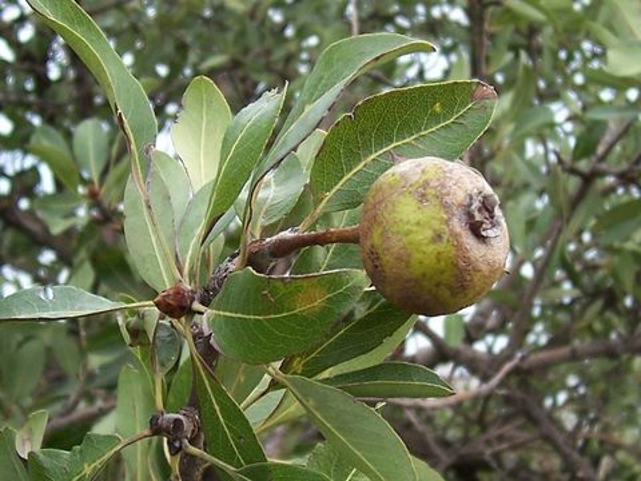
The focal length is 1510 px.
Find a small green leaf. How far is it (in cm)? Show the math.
Location: (395, 135)
Opposite edges: (311, 183), (490, 87)
Apparent span = √((490 - 311)² + (183 - 87)²) = 203 px
Physical span ≈ 3.7 cm
Depth = focal length · physical span / apparent span = 1510 · 3.7 / 203 = 27.5 cm
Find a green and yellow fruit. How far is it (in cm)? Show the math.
Location: (433, 235)
Opposite edges: (414, 159), (452, 311)
Apparent span = √((452 - 414)² + (311 - 159)²) = 157 px
Physical span ≈ 2.6 cm
Depth = focal length · physical span / apparent span = 1510 · 2.6 / 157 = 25.0 cm
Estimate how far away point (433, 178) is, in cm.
25.5
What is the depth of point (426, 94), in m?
0.272
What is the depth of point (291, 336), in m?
0.259
